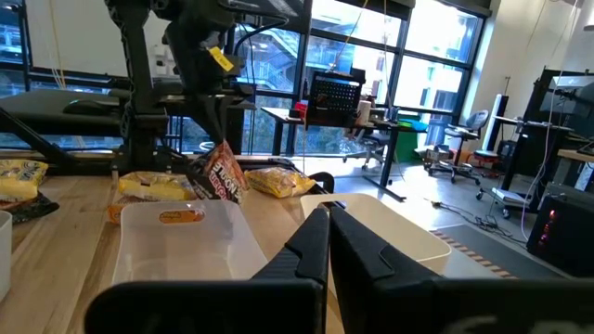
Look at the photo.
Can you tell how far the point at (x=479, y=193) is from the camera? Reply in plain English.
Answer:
It's about 3.72 m away.
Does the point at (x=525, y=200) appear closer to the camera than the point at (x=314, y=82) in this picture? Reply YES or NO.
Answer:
NO
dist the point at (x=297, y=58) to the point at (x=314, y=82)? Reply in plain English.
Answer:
My estimate is 1.63 m.
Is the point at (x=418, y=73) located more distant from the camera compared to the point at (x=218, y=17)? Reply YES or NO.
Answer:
YES
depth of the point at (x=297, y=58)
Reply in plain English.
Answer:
It's roughly 3.79 m from the lens.
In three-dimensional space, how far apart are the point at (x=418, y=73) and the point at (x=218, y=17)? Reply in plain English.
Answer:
About 4.74 m apart.
